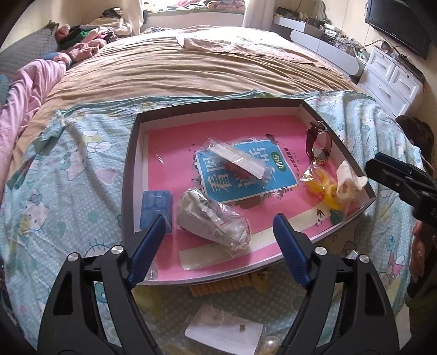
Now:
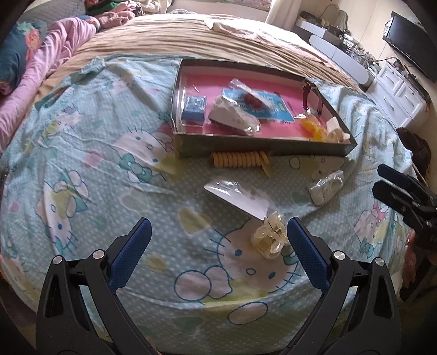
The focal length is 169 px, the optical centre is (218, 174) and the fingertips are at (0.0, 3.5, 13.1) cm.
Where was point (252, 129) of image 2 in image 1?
[236, 244]
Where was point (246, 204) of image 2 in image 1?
[234, 346]
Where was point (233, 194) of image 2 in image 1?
[218, 335]
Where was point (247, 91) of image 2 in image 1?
[228, 158]
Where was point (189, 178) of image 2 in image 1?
[169, 312]
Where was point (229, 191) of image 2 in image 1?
[213, 332]
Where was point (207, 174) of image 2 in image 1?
[189, 304]
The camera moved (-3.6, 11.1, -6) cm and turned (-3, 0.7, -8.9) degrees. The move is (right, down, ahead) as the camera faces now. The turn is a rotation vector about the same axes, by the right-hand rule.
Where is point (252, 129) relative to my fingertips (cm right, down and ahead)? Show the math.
Same point in image 1: (236, 244)
Lens distortion: small
With the camera's turn undone = (236, 244) rotated by (3, -0.7, 8.9) degrees = (223, 236)
Parallax in y = 236 - 129 = 107 px
Pixels from centre = 236 - 174 = 62 px
Depth = (focal length · move down - pixels from centre · move ahead) / parallax = (169 · 11.1 - 62 · (-6)) / 107 = (1875.9 - (-372)) / 107 = 2247.9 / 107 = 21.0 cm
Right of the camera ≈ 4.4 cm
Down from the camera ≈ -5.8 cm
From the fingertips = (right, down, depth) - fingertips = (4.4, -5.8, 21.0) - (0.0, 3.5, 13.1) = (4.4, -9.3, 7.9) cm
Is that point where the fingertips would close? no
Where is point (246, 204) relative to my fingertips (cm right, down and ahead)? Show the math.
Same point in image 1: (234, 346)
Lens distortion: too large to triangulate
Depth by eye ≈ 15.4 cm
Right of the camera ≈ 2.7 cm
Down from the camera ≈ 2.8 cm
From the fingertips = (right, down, depth) - fingertips = (2.7, 2.8, 15.4) - (0.0, 3.5, 13.1) = (2.7, -0.7, 2.3) cm
Is that point where the fingertips would close? no
